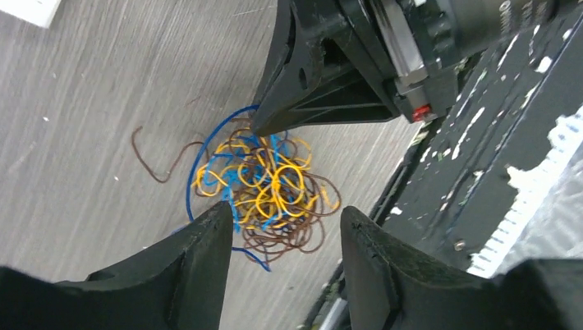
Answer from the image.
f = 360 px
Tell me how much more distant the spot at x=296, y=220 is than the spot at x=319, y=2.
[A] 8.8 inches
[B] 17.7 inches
[A]
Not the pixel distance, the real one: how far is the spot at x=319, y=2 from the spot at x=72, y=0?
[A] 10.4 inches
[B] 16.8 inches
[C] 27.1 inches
[A]
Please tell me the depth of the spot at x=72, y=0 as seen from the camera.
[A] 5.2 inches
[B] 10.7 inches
[B]
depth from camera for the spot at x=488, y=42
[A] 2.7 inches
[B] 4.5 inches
[B]
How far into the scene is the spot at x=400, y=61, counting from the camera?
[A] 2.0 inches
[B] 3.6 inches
[B]
